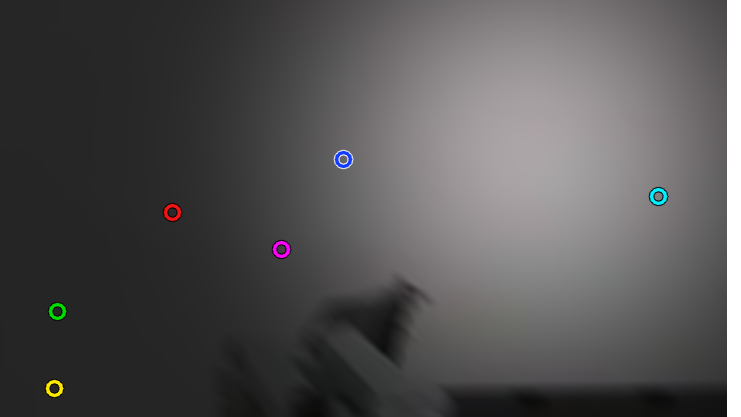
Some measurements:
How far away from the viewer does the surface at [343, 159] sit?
0.724m
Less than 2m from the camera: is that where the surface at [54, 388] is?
Yes
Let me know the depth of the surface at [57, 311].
0.803m
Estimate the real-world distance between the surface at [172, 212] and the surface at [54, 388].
0.179m
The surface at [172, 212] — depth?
0.767m
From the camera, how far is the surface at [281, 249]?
0.744m
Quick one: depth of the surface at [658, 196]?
0.664m
